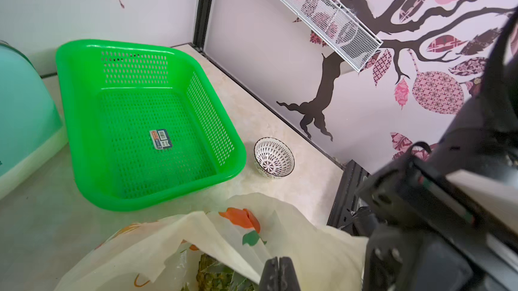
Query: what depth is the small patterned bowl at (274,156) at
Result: 0.565m
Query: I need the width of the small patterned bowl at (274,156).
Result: 0.106m
